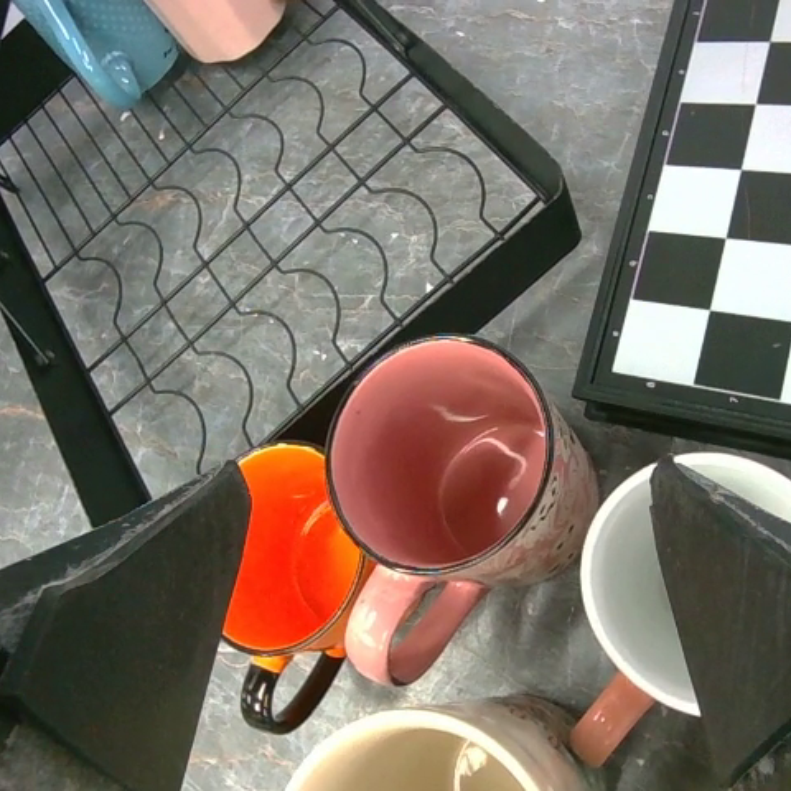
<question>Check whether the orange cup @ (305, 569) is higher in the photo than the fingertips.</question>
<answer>no</answer>
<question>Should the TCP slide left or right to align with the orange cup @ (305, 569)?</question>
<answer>left</answer>
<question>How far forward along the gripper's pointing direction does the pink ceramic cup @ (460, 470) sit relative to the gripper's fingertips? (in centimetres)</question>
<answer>10.6 centimetres</answer>
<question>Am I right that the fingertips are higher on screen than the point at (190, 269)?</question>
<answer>no</answer>
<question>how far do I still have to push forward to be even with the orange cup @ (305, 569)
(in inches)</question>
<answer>2.8 inches</answer>
